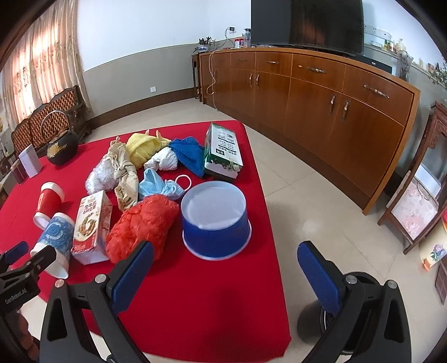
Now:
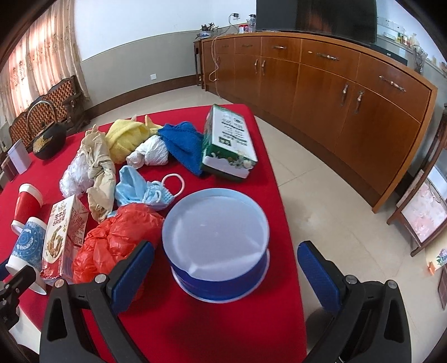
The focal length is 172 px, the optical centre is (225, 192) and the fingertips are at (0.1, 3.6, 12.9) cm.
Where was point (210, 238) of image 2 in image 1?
[210, 211]
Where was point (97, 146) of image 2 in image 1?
[121, 153]
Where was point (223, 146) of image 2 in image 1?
[219, 155]
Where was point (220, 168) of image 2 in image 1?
[216, 170]
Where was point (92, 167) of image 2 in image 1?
[118, 169]
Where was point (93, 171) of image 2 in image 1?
[119, 173]
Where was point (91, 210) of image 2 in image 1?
[118, 201]
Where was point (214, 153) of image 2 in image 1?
[213, 160]
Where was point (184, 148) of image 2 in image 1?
[190, 157]
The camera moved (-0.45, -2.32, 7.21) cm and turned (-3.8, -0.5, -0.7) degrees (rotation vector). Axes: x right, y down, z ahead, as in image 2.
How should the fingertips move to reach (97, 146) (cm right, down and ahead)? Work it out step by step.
Same point in image 1: (121, 153)
Lens distortion: too large to triangulate
Depth ≈ 17.7 cm
Right of the camera ≈ -17.2 cm
Down from the camera ≈ -6.2 cm
From the fingertips = (right, down, depth) − fingertips = (-17.2, -6.2, 17.7) − (0.1, 3.6, 12.9) = (-17.3, -9.8, 4.8) cm
Between the fingers? no
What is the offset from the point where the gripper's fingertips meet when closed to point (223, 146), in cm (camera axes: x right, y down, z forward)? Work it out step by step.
Same point in image 1: (219, 155)
Lens distortion: small
With the camera's turn undone = (219, 155) rotated by (3.8, 0.5, 0.7) degrees = (221, 143)
Disparity in y = 143 − 146 = -3 px, too small to triangulate
Depth ≈ 16.4 cm
Right of the camera = (x − centre x) × depth ÷ focal length = (223 − 225) × 16.4 ÷ 172 = -0.2 cm
Down from the camera = (y − centre y) × depth ÷ focal length = (146 − 192) × 16.4 ÷ 172 = -4.4 cm
From the fingertips = (right, down, depth) − fingertips = (-0.2, -4.4, 16.4) − (0.1, 3.6, 12.9) = (-0.3, -8.0, 3.5) cm
Between the fingers? no
